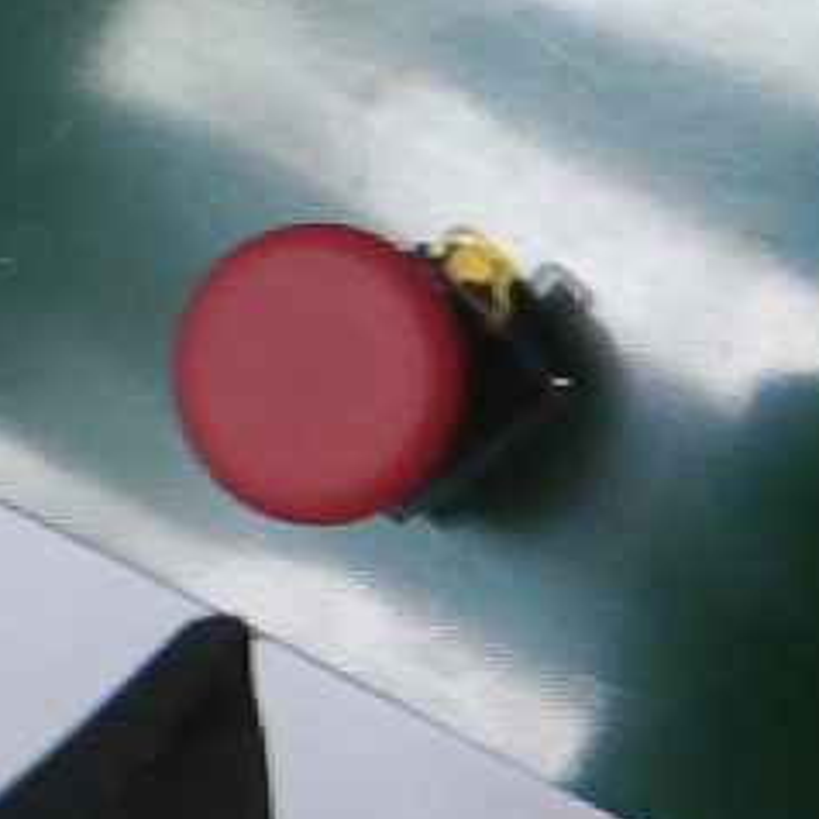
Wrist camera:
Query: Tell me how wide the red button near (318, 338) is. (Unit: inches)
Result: 1.5 inches
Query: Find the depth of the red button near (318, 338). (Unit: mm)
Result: 214 millimeters
